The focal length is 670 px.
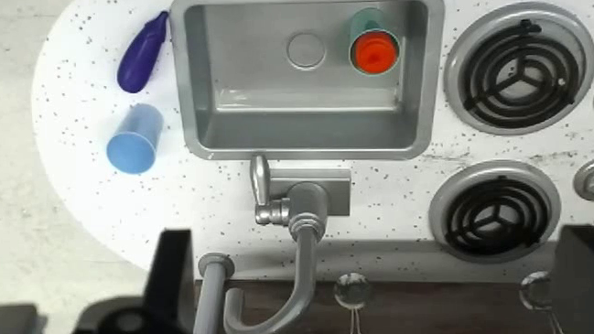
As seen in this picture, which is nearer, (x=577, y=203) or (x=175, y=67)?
(x=175, y=67)

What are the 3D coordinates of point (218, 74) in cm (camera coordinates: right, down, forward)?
(-8.4, -9.7, 70.5)

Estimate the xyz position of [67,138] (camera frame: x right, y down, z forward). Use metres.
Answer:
(-0.248, -0.031, 0.713)

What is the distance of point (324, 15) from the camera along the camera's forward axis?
2.243 feet

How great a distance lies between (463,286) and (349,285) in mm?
132

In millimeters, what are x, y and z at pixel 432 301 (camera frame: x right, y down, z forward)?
(152, 152, 765)

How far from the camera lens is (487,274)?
2.532 feet

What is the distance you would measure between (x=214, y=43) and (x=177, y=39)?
0.058 metres

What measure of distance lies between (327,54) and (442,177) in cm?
17.4

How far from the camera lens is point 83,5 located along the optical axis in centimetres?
63.4

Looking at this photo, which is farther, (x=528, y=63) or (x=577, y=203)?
(x=577, y=203)

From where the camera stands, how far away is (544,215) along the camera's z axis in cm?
70.6

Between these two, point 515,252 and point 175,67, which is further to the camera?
point 515,252

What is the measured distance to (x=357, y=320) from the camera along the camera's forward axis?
744mm

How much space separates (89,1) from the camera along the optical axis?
0.630 metres

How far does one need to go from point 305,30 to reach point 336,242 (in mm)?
238

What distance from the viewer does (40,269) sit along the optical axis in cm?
163.6

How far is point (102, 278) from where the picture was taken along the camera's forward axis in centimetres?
163.9

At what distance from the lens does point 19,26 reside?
1290 millimetres

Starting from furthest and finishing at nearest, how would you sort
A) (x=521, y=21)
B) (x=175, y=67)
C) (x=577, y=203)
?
(x=577, y=203), (x=175, y=67), (x=521, y=21)

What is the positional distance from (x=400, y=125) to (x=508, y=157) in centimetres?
11.2

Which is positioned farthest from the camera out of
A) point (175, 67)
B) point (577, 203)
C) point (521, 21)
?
point (577, 203)

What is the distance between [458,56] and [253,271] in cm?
35.1
